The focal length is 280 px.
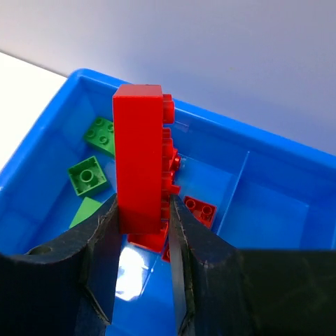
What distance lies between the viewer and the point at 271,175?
0.861ft

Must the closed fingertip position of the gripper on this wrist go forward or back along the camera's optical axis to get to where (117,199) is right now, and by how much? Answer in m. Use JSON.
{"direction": "back", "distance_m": 0.027}

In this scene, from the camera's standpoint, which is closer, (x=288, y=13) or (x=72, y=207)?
(x=288, y=13)

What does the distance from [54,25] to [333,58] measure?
0.255 m

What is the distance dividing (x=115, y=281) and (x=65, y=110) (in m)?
0.177

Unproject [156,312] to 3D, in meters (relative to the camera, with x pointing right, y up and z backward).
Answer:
(-0.011, -0.130, -0.246)

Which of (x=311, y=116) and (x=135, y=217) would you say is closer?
(x=135, y=217)

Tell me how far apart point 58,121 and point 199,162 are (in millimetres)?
148

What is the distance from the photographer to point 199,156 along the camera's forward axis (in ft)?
0.949

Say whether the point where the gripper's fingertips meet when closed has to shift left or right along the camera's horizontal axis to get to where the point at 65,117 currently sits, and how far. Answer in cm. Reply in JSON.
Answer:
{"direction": "left", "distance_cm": 8.2}

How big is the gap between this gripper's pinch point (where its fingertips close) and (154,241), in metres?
0.094

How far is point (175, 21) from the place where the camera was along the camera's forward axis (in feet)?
0.695

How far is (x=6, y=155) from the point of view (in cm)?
30.8

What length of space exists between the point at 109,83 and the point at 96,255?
0.193 meters

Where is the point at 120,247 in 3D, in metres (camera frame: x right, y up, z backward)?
(-0.023, -0.037, -0.128)

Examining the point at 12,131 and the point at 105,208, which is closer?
the point at 105,208

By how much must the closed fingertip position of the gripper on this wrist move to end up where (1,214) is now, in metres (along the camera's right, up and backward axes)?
(-0.121, -0.019, -0.063)

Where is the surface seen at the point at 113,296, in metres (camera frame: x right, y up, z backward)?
(-0.022, -0.053, -0.112)

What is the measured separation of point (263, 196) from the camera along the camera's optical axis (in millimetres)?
287

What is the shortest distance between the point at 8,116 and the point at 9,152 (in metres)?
0.050

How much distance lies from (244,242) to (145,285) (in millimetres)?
103

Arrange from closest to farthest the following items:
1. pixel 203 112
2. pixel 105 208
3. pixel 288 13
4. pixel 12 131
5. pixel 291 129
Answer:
pixel 105 208 < pixel 288 13 < pixel 203 112 < pixel 291 129 < pixel 12 131

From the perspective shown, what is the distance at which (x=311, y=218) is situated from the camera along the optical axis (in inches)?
10.57

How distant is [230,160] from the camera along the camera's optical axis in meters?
0.268

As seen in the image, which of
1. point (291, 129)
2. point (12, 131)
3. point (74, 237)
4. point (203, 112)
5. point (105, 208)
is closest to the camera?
point (74, 237)

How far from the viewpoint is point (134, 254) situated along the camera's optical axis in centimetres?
26.4

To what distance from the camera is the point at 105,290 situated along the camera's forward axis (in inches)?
3.65
